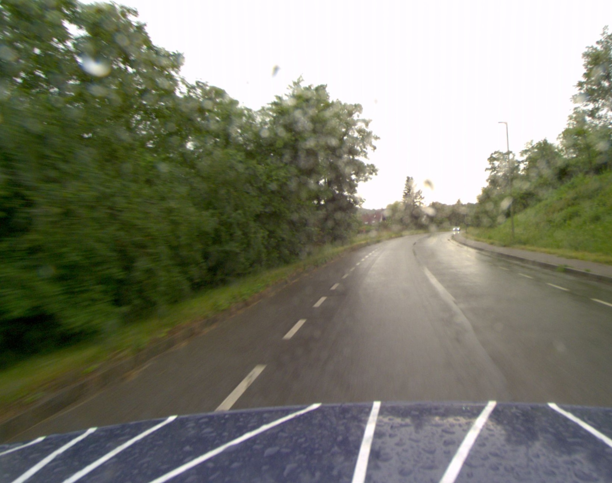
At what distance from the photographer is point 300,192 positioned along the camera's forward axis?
14766mm

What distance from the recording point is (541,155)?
3861cm

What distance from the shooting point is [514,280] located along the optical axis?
9.24 meters

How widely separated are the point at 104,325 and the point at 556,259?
1456cm

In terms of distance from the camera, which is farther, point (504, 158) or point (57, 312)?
point (504, 158)

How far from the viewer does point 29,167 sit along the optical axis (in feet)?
20.9

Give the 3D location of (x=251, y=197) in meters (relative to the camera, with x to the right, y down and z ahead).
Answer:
(-1.50, -1.32, 10.79)

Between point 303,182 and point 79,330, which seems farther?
point 303,182

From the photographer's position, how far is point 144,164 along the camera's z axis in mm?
10556

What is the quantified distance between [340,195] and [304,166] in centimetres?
1380

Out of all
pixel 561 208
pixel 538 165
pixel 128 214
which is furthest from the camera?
pixel 538 165

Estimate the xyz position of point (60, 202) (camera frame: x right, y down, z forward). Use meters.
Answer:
(-3.02, -0.51, 5.13)

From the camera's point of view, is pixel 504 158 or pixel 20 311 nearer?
pixel 20 311

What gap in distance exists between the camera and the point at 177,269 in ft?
23.5

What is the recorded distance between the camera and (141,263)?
545 centimetres

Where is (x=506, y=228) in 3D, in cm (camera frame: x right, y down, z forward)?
(1816, -116, 2765)

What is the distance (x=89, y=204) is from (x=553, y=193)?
3217cm

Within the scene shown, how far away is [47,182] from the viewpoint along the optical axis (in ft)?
20.4

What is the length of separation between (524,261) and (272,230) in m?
10.3

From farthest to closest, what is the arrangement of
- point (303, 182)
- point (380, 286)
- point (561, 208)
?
point (561, 208)
point (303, 182)
point (380, 286)

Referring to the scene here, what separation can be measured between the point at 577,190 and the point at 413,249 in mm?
12985

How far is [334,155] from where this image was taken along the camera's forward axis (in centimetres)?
2458

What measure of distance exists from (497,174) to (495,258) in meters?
32.4
